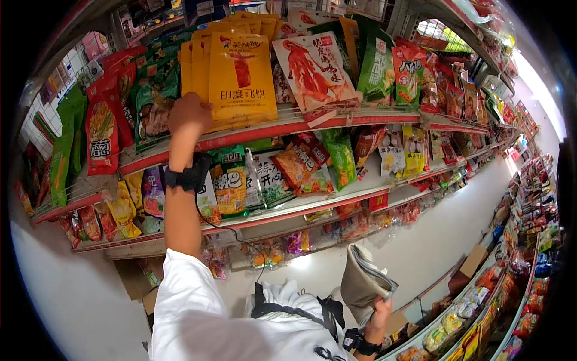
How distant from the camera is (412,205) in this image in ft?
4.419

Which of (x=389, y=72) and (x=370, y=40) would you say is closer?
(x=370, y=40)

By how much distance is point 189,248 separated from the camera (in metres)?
0.263

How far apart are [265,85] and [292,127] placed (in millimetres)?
110

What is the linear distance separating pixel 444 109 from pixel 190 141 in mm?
901

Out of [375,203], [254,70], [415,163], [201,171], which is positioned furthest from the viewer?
[375,203]

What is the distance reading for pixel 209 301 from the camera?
0.597 feet

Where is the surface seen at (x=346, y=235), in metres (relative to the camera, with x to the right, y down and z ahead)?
(0.399, 0.348, 1.218)

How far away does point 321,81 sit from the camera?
0.361 m

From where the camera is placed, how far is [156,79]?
31.7 centimetres

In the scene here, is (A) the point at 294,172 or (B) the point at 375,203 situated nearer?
(A) the point at 294,172

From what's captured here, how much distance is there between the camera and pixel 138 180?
1.477ft

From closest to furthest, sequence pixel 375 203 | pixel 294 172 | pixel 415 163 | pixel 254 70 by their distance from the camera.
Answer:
pixel 254 70 → pixel 294 172 → pixel 415 163 → pixel 375 203

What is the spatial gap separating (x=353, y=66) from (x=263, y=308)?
0.690 metres

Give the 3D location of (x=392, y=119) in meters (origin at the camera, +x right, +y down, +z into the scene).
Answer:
(0.297, -0.192, 0.453)

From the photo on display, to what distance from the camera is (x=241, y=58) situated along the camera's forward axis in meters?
0.333

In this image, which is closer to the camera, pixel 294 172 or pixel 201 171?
pixel 201 171

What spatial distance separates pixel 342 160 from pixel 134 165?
0.603 meters

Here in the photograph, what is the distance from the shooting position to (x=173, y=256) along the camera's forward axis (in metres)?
0.246

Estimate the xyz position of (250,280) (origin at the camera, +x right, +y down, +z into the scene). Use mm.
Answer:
(-283, 692, 1204)

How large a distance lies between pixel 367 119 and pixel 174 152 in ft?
1.437

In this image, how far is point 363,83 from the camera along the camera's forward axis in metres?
0.386

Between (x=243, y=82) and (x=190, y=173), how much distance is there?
218 millimetres
